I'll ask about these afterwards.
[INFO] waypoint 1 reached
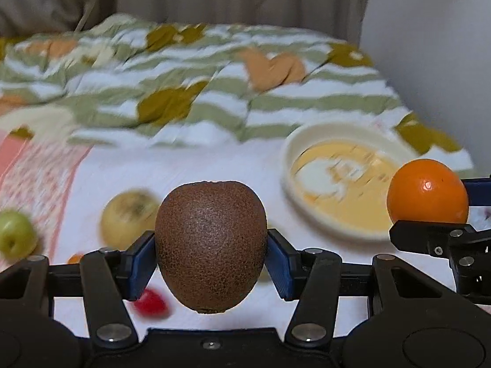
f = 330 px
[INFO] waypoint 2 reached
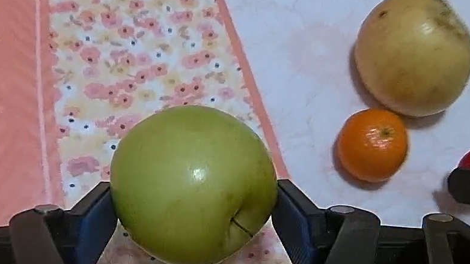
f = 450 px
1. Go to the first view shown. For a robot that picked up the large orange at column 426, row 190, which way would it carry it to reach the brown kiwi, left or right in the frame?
left
